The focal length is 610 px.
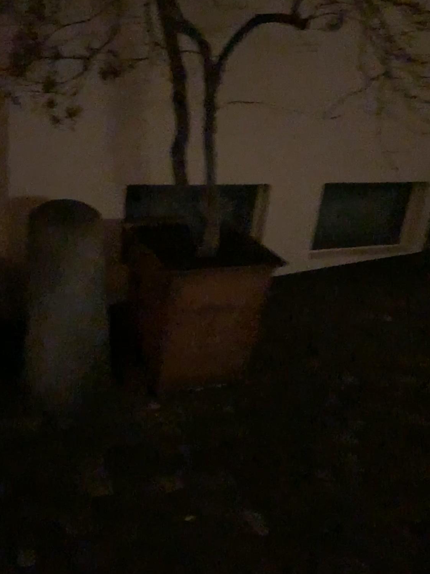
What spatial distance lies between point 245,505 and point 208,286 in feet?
2.47

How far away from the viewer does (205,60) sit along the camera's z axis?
2.07m

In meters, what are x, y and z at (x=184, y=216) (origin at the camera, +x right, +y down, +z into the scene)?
(-0.14, -0.32, 2.75)

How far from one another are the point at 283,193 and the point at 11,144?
4.40ft

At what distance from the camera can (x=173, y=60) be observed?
1929 mm

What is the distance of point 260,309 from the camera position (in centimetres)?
292

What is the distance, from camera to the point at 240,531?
6.09 ft

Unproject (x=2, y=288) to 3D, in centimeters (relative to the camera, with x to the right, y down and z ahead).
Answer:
(-90, 1, 258)

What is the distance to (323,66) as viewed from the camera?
2.80m

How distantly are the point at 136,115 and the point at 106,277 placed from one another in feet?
2.47

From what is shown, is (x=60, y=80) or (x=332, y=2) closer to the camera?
(x=60, y=80)

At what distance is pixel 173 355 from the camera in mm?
2309

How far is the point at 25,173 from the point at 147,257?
61 cm

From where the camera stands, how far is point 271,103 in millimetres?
2756

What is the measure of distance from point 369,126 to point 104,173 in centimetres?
143

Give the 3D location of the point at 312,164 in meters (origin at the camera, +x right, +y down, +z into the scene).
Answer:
(0.49, -0.61, 3.07)

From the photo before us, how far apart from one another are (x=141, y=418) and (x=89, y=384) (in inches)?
9.4

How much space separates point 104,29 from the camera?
1.98 m

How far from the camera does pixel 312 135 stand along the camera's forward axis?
2986mm
